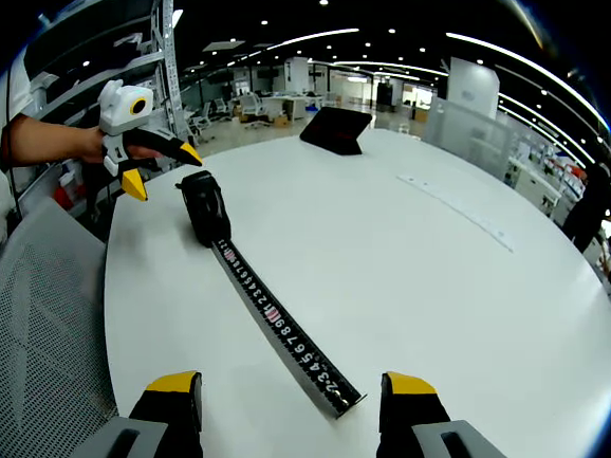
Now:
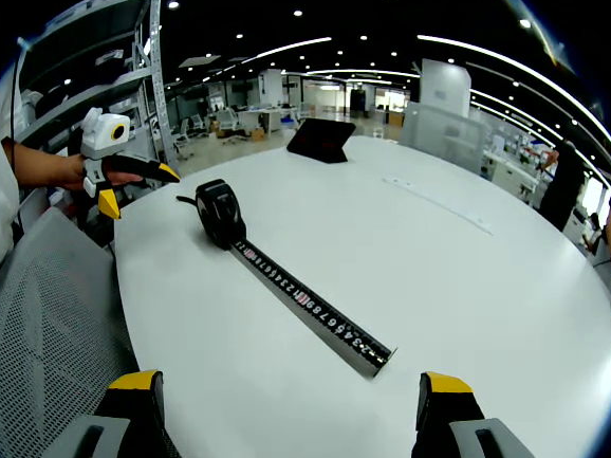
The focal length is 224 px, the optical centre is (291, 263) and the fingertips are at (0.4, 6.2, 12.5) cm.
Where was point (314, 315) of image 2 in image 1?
[281, 337]
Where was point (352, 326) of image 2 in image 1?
[321, 357]
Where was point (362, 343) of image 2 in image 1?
[329, 378]
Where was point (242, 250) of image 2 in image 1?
[223, 249]
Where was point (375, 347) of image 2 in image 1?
[343, 386]
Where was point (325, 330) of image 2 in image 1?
[289, 357]
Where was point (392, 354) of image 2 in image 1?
[361, 399]
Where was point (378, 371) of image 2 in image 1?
[343, 414]
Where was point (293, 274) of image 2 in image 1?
[267, 284]
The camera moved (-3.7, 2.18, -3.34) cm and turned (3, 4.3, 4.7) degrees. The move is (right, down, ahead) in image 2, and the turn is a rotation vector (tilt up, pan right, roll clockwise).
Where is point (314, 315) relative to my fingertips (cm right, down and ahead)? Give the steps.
Same point in image 1: (281, 337)
Lens distortion: small
With the camera's turn undone = (281, 337) rotated by (-3, -4.3, -4.7) degrees = (270, 352)
Shift in x = 270 - 314 = -44 px
Pixels from centre = 270 - 291 = -21 px
Depth = (focal length · move right - pixels from centre · move ahead) / shift = (224 · (-3.7) - (-21) · (-3.34)) / (-44) = (-828.8 - 70.14) / (-44) = -898.94 / (-44) = 20.4 cm
Right of the camera = (x - centre x) · depth / focal length = (314 - 291) · 20.4 / 224 = 2.1 cm
Down from the camera = (y - centre y) · depth / focal length = (315 - 263) · 20.4 / 224 = 4.7 cm
From the fingertips = (right, down, depth) - fingertips = (2.1, 4.7, 20.4) - (0.4, 6.2, 12.5) = (1.7, -1.5, 7.9) cm
Between the fingers? no
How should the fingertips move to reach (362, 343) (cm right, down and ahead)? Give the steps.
Same point in image 1: (329, 378)
Lens distortion: too large to triangulate
Estimated depth ≈ 17.6 cm
Right of the camera ≈ 6.0 cm
Down from the camera ≈ 6.8 cm
From the fingertips = (right, down, depth) - fingertips = (6.0, 6.8, 17.6) - (0.4, 6.2, 12.5) = (5.6, 0.6, 5.1) cm
Between the fingers? no
